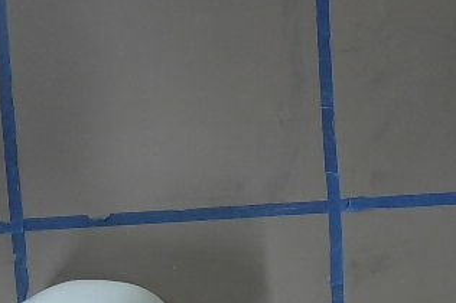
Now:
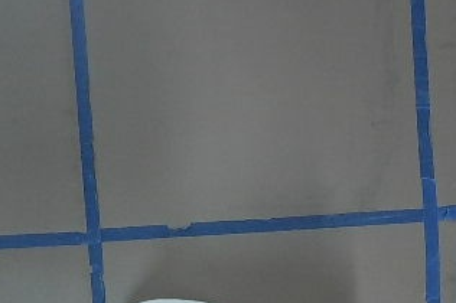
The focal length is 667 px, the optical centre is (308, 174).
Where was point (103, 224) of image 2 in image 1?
[25, 214]
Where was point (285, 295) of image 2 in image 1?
[199, 280]
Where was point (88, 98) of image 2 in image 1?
[11, 95]
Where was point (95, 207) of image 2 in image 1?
[18, 198]
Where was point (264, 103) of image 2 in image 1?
[179, 101]
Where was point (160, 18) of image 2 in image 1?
[80, 19]
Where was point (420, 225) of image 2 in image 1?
[325, 216]
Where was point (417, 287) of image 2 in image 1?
[322, 273]
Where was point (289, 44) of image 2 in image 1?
[202, 46]
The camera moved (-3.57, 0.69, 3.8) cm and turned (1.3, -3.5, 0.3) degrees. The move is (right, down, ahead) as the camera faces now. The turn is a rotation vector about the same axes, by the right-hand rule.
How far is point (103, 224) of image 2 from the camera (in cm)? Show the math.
Match in image 1: (25, 214)
Lens distortion: small
Without the rotation = (25, 214) rotated by (-1.3, 3.5, -0.3) degrees = (72, 229)
Parallax in x = 72 - 103 = -31 px
Pixels from centre = 72 - 308 = -236 px
Depth = (focal length * move right - pixels from centre * move ahead) / parallax = (667 * (-3.57) - (-236) * 3.8) / (-31) = (-2381.19 - (-896.8)) / (-31) = -1484.39 / (-31) = 47.9 cm
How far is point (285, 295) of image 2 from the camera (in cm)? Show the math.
Match in image 1: (199, 280)
Lens distortion: small
Without the rotation = (199, 280) rotated by (-1.3, 3.5, -0.3) degrees = (241, 295)
Parallax in x = 241 - 285 = -44 px
Pixels from centre = 241 - 308 = -67 px
Depth = (focal length * move right - pixels from centre * move ahead) / parallax = (667 * (-3.57) - (-67) * 3.8) / (-44) = (-2381.19 - (-254.6)) / (-44) = -2126.59 / (-44) = 48.3 cm
